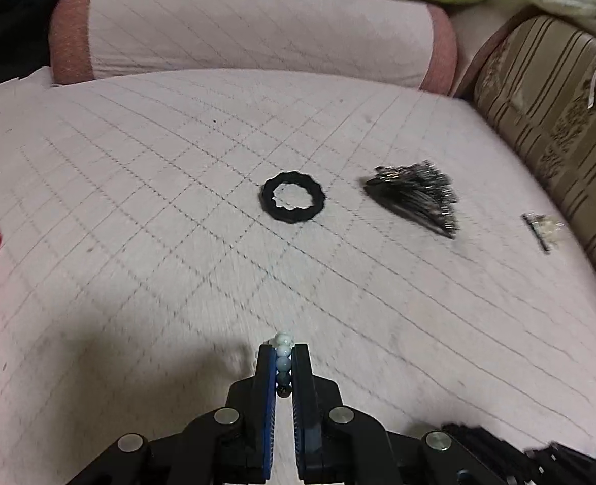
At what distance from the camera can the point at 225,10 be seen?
38.7 cm

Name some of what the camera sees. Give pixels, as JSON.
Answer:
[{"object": "striped brown side cushion", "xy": [591, 147]}, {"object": "small clear clip", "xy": [551, 227]}]

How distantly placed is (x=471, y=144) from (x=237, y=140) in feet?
1.251

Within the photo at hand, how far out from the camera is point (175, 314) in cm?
19.1

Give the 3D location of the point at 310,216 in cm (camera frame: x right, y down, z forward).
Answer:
(1.1, -2.2, 26.6)

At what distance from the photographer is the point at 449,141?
42.4 centimetres

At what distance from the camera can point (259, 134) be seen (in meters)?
0.325

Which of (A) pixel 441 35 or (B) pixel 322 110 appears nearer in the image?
(B) pixel 322 110

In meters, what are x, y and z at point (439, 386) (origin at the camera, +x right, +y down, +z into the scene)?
(0.106, 0.103, 0.195)

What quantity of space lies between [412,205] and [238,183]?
6.52 inches

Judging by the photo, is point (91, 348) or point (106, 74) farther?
point (106, 74)

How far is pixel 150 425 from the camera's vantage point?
5.63 inches

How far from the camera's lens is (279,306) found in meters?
0.212

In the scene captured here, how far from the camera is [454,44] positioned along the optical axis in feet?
1.730

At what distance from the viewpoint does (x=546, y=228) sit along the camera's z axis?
0.343 m

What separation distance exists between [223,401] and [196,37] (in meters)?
0.504

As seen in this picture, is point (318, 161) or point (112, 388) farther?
point (318, 161)

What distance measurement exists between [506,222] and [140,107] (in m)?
0.482
